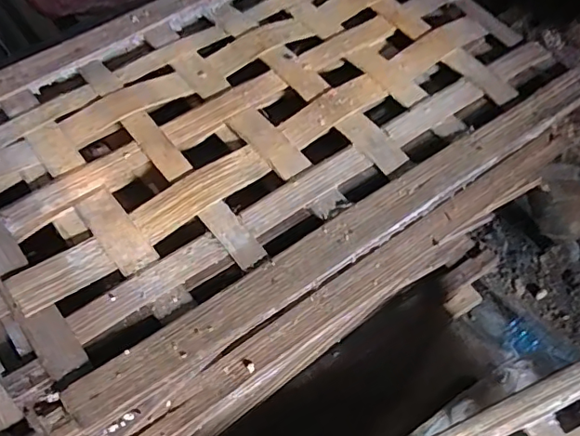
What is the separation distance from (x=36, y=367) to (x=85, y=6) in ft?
1.966

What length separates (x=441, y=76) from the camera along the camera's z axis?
1.750ft

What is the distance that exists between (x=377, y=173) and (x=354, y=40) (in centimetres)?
15.9

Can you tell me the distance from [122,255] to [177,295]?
0.056 m

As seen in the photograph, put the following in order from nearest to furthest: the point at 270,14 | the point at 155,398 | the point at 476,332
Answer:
the point at 155,398 → the point at 270,14 → the point at 476,332

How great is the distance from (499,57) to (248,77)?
0.242m

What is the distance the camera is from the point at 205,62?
516 mm

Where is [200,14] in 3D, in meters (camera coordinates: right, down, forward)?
(-0.093, -0.204, 0.557)

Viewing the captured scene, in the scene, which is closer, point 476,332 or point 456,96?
point 456,96

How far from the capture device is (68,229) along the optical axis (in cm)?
41.5

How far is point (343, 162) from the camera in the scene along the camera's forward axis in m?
0.456

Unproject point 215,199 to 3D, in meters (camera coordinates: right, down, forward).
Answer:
(-0.061, -0.014, 0.427)

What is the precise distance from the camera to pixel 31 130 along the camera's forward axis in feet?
1.507

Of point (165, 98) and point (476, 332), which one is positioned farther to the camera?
point (476, 332)

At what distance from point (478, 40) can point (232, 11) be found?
0.804 feet

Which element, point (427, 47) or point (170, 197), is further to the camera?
point (427, 47)

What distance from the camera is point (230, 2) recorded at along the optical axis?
1.877 feet

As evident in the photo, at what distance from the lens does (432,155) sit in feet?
1.513

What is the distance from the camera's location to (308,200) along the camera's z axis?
433 millimetres

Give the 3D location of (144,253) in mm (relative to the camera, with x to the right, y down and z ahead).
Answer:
(-113, 28, 400)

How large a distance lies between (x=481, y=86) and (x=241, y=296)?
304mm

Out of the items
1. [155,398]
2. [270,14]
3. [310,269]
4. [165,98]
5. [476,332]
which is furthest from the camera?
[476,332]

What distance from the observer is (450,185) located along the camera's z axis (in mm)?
451
